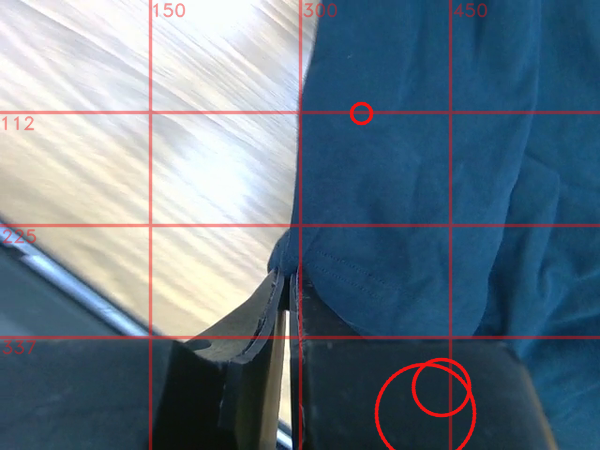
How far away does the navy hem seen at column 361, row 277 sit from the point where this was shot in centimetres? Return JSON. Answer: {"estimate_cm": 21.1}
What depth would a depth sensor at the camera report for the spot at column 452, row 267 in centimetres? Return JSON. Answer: {"estimate_cm": 20.7}
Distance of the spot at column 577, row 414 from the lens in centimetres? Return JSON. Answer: {"estimate_cm": 23.0}
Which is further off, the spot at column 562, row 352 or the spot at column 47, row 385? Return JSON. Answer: {"estimate": "spot at column 562, row 352"}
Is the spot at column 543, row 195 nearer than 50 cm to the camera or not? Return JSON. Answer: {"estimate": true}
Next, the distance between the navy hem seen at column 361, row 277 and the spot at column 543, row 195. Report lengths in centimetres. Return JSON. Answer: {"estimate_cm": 10.8}
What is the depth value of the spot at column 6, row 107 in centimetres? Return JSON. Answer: {"estimate_cm": 20.9}
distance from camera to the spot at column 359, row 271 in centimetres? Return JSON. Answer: {"estimate_cm": 21.1}
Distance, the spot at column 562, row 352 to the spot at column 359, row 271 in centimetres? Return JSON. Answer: {"estimate_cm": 13.1}
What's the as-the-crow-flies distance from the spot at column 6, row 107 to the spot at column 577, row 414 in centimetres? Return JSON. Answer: {"estimate_cm": 38.9}
